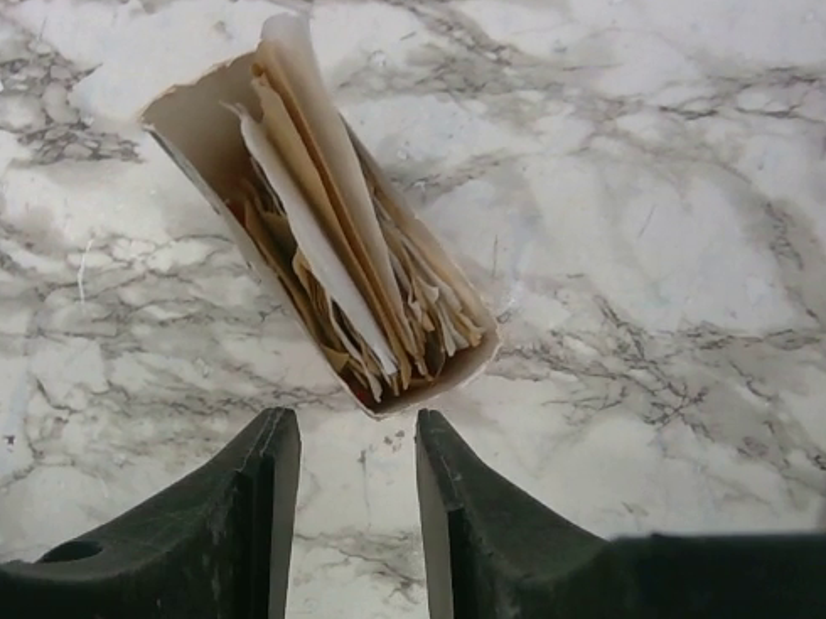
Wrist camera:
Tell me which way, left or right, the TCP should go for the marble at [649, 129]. Right
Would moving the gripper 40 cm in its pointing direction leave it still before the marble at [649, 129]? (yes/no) No
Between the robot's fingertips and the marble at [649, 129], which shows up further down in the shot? The robot's fingertips
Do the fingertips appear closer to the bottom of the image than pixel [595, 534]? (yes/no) No
